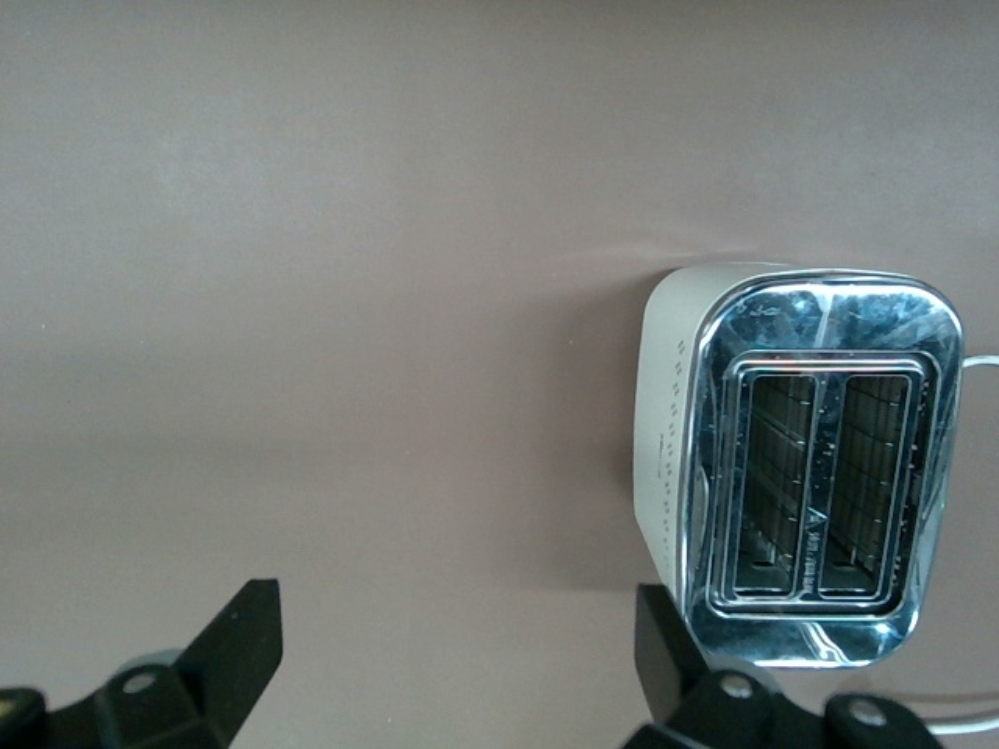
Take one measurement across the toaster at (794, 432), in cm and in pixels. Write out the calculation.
Real span ≈ 24.3 cm
Endpoints: (778, 666), (806, 269)
Span in pixels = sqrt((806 - 778)^2 + (666 - 269)^2) = 398 px
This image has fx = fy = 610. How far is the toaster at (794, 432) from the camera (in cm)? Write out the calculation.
Depth = focal length * real span / span in pixels = 610 * 24.3 / 398 = 37.2 cm
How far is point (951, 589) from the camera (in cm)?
55.5
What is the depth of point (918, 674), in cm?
57.5
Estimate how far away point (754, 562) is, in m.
0.39
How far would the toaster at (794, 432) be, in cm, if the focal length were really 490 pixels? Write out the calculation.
Depth = focal length * real span / span in pixels = 490 * 24.3 / 398 = 29.9 cm
